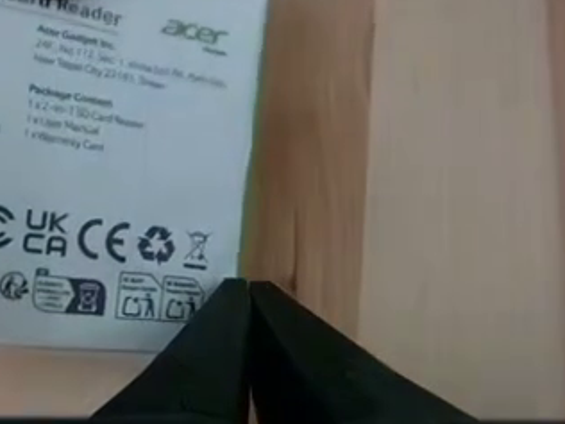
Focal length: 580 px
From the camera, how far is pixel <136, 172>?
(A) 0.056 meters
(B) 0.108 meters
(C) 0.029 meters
(B)

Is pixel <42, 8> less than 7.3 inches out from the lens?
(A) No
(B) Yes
(B)

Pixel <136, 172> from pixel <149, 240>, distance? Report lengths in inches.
0.5 inches

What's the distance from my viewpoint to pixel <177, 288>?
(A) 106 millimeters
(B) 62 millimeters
(A)

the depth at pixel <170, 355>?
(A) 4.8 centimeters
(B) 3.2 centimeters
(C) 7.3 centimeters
(C)

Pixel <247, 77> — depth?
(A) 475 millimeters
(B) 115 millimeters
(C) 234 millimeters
(B)

